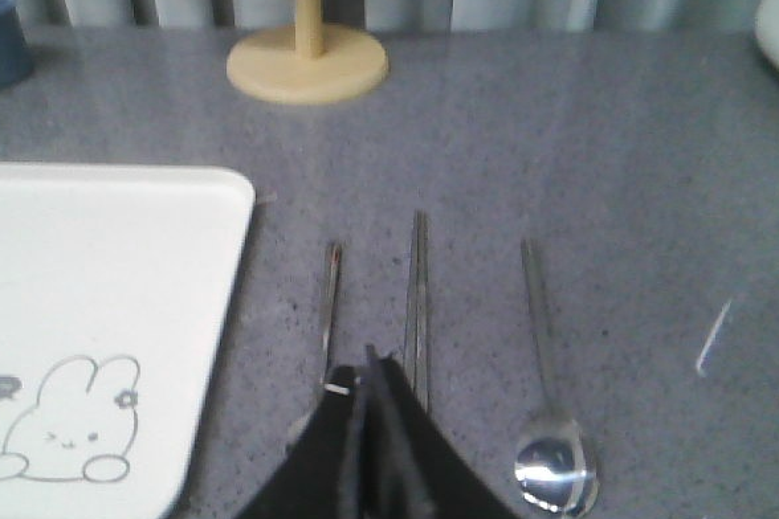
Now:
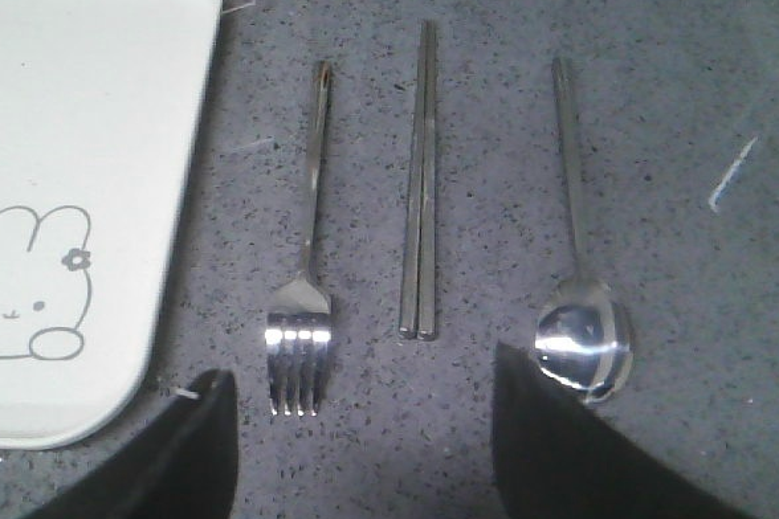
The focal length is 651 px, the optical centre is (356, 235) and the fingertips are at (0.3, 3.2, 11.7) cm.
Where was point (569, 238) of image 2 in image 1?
[540, 381]
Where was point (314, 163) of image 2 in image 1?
[326, 321]
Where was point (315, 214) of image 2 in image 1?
[327, 361]
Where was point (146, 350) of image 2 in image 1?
[182, 473]
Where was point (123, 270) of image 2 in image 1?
[165, 408]
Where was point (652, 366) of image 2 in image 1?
[617, 488]
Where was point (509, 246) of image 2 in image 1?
[490, 388]
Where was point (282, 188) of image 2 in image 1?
[299, 341]
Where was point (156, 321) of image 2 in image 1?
[192, 449]
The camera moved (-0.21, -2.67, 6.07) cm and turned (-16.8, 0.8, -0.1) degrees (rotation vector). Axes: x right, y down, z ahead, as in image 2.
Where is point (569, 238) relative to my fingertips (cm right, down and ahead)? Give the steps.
Same point in image 1: (540, 381)
Lens distortion: small
Corrected for the turn = (540, 381) rotated by (16.8, -0.8, 0.1) degrees = (526, 188)
Parallax in y = 188 − 238 = -50 px
Pixels from centre = 188 − 235 = -47 px
Depth = (focal length × move down − pixels from centre × move ahead) ÷ parallax = (651 × (-2.67) − (-47) × 6.07) ÷ (-50) = (-1738.17 − (-285.29)) ÷ (-50) = -1452.88 ÷ (-50) = 29.1 cm
Right of the camera = (x − centre x) × depth ÷ focal length = (569 − 356) × 29.1 ÷ 651 = 9.5 cm
Down from the camera = (y − centre y) × depth ÷ focal length = (238 − 235) × 29.1 ÷ 651 = 0.1 cm
Offset = (right, down, depth) − fingertips = (9.5, 0.1, 29.1) − (0.3, 3.2, 11.7) = (9.2, -3.1, 17.4) cm
Between the fingers? no
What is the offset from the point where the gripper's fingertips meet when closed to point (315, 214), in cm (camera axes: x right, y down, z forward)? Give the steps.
Same point in image 1: (327, 361)
Lens distortion: small
Corrected for the turn = (327, 361) rotated by (16.8, -0.8, 0.1) degrees = (318, 168)
Parallax in y = 168 − 214 = -46 px
Pixels from centre = 168 − 235 = -67 px
Depth = (focal length × move down − pixels from centre × move ahead) ÷ parallax = (651 × (-2.67) − (-67) × 6.07) ÷ (-46) = (-1738.17 − (-406.69)) ÷ (-46) = -1331.48 ÷ (-46) = 28.9 cm
Right of the camera = (x − centre x) × depth ÷ focal length = (315 − 356) × 28.9 ÷ 651 = -1.8 cm
Down from the camera = (y − centre y) × depth ÷ focal length = (214 − 235) × 28.9 ÷ 651 = -0.9 cm
Offset = (right, down, depth) − fingertips = (-1.8, -0.9, 28.9) − (0.3, 3.2, 11.7) = (-2.1, -4.1, 17.2) cm
Between the fingers? no
